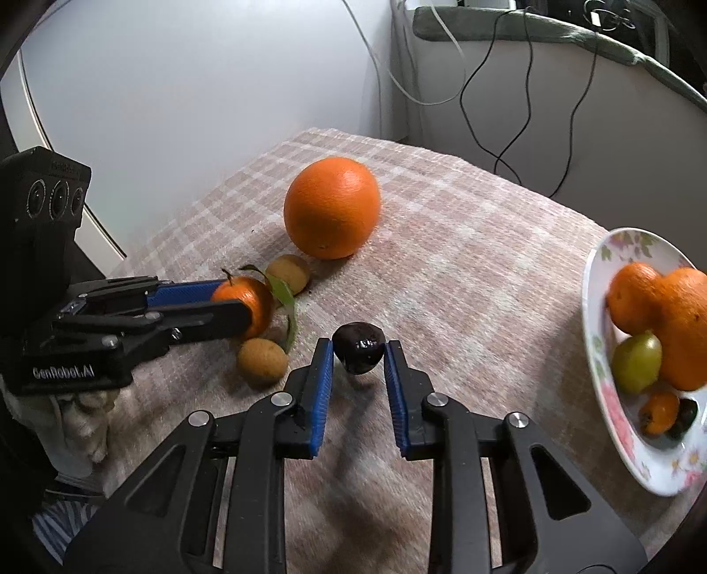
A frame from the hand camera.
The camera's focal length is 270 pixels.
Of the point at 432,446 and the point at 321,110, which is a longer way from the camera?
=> the point at 321,110
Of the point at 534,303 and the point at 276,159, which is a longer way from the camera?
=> the point at 276,159
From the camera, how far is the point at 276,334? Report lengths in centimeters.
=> approximately 15.8cm
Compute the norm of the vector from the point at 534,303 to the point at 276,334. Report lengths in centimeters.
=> approximately 15.8cm
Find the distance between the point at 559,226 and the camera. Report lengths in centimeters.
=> approximately 17.1cm
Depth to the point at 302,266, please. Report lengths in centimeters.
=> approximately 17.2cm
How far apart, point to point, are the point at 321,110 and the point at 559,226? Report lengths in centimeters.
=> approximately 40.3cm
